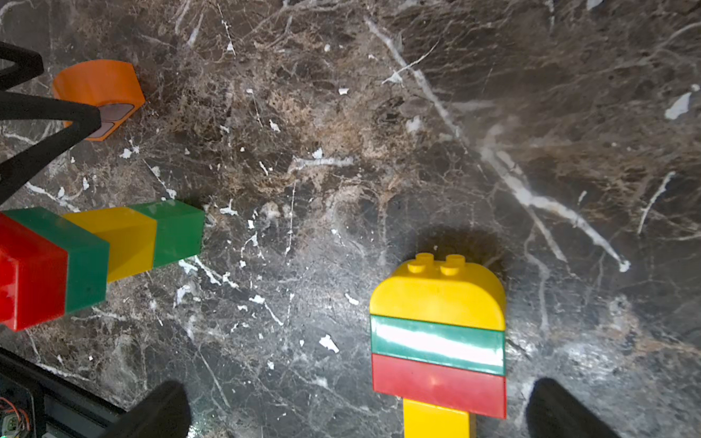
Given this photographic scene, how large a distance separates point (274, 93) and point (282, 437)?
22.3 centimetres

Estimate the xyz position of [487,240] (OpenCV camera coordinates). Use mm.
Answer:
(71, 10, 184)

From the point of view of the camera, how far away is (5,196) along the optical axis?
209 millimetres

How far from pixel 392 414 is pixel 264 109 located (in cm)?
19.5

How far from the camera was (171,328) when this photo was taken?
0.298m

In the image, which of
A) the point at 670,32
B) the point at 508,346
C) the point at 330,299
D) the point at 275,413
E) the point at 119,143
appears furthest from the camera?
the point at 119,143

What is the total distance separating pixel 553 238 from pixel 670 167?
0.053 meters

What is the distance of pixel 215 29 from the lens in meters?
0.237

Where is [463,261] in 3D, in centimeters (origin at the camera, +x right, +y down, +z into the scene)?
(5.7, 2.0, 18.1)

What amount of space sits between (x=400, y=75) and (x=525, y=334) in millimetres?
141

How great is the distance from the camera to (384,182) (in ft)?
0.664

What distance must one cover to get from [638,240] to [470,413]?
106mm

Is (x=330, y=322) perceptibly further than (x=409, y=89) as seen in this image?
Yes

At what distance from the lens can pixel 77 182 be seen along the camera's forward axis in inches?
12.79

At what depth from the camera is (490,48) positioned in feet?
0.556

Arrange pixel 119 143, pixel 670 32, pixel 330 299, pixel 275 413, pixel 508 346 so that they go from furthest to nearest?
pixel 119 143, pixel 275 413, pixel 330 299, pixel 508 346, pixel 670 32

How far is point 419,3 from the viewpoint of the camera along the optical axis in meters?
0.180

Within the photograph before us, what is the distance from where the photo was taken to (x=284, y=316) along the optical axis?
0.247 metres

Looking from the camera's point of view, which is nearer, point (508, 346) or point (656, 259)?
point (656, 259)

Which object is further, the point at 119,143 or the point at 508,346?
the point at 119,143

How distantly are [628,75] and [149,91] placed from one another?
0.302 meters

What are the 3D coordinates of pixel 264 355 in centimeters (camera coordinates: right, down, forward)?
(-6.0, 8.9, 25.9)

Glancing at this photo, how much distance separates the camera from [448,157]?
0.185 meters
